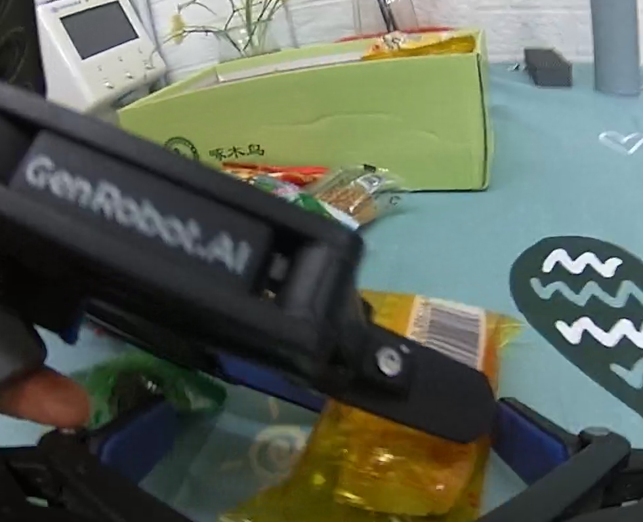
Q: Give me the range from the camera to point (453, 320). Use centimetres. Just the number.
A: 15
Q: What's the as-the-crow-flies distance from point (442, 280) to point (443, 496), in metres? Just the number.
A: 0.14
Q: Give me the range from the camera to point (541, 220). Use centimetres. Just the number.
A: 27
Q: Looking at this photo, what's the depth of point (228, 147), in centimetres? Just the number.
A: 35
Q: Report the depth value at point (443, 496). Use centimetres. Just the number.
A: 11
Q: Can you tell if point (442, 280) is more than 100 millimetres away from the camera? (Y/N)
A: Y
